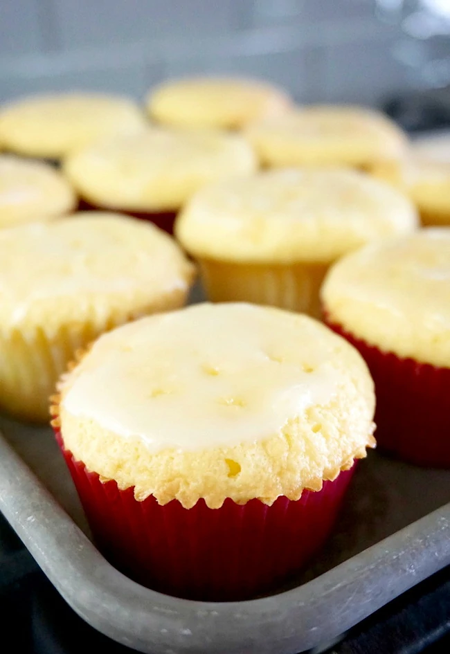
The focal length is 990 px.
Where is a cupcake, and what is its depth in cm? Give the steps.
Pixel: (215, 444)
Opposite edges: (82, 502), (367, 375)
Span in pixels = √((367 − 82)² + (502 − 375)²) = 312 px
Actual span ≈ 6.9 cm
Depth = focal length × actual span ÷ span in pixels = 990 × 6.9 ÷ 312 = 21.9 cm
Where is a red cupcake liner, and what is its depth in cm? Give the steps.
Pixel: (205, 536)
Opposite edges: (91, 530), (322, 545)
Span in pixels = √((322 − 91)² + (545 − 530)²) = 231 px
Actual span ≈ 5.1 cm
Depth = focal length × actual span ÷ span in pixels = 990 × 5.1 ÷ 231 = 21.9 cm
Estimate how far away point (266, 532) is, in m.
0.215
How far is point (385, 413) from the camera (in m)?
0.263
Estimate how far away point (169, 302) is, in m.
0.280
